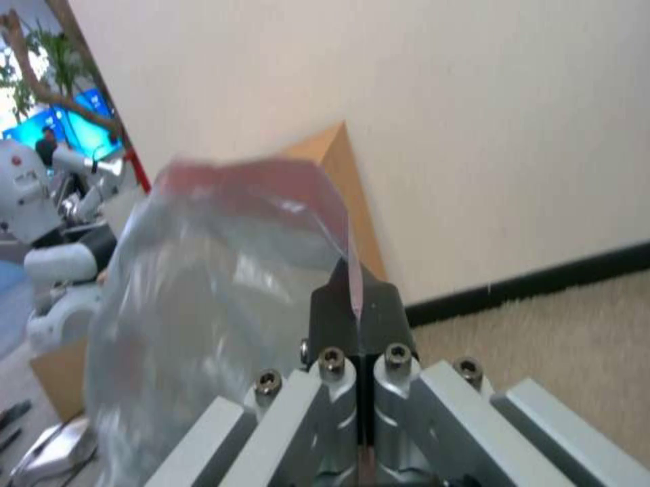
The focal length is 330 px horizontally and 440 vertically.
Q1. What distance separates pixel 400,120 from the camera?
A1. 27.3 inches.

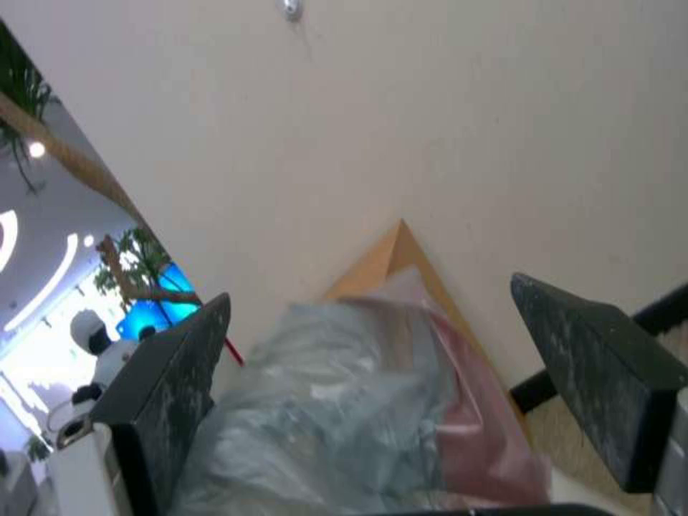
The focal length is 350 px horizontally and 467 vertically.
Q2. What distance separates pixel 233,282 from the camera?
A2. 35.0 inches.

